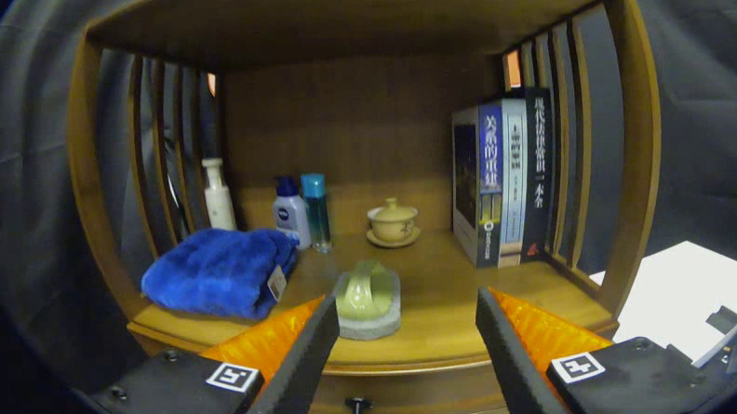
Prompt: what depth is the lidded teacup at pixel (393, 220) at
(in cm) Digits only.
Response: 49.9

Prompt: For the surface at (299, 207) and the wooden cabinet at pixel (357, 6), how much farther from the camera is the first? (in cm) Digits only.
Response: 23.6

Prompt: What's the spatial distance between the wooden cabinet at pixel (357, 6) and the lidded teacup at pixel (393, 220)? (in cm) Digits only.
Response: 36.8

